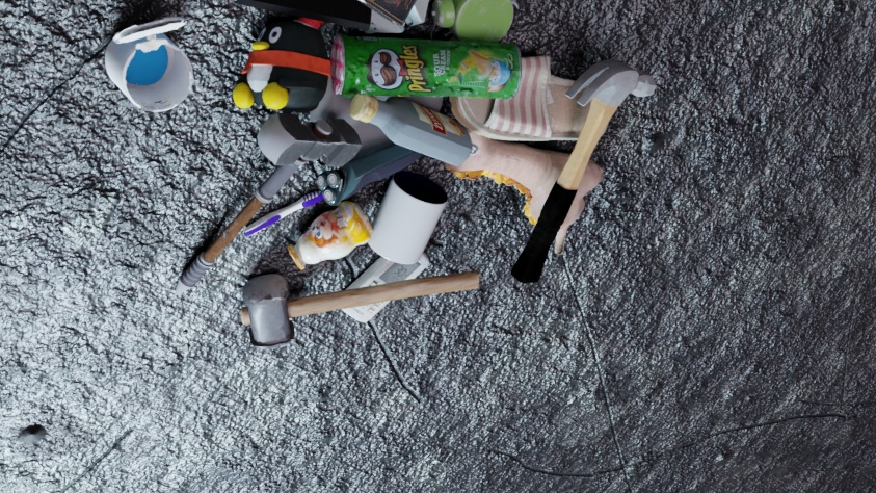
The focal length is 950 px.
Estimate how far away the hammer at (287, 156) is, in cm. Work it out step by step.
Opposite edges: (178, 288), (361, 141)
Real span parallel to the image plane ≈ 28.8 cm
Span in pixels = √((361 - 178)² + (288 - 141)²) = 235 px
Depth = focal length · real span / span in pixels = 950 · 28.8 / 235 = 116.4 cm
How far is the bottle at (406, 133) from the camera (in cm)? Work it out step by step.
Opposite edges: (351, 100), (473, 152)
Real span parallel to the image plane ≈ 16.5 cm
Span in pixels = √((473 - 351)² + (152 - 100)²) = 133 px
Depth = focal length · real span / span in pixels = 950 · 16.5 / 133 = 117.9 cm
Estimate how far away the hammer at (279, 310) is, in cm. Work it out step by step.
Opposite edges: (244, 287), (479, 286)
Real span parallel to the image plane ≈ 32.0 cm
Span in pixels = √((479 - 244)² + (287 - 286)²) = 235 px
Depth = focal length · real span / span in pixels = 950 · 32.0 / 235 = 129.4 cm
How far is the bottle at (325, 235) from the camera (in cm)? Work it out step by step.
Opposite edges: (293, 261), (366, 215)
Real span parallel to the image plane ≈ 11.3 cm
Span in pixels = √((366 - 293)² + (261 - 215)²) = 86 px
Depth = focal length · real span / span in pixels = 950 · 11.3 / 86 = 124.8 cm
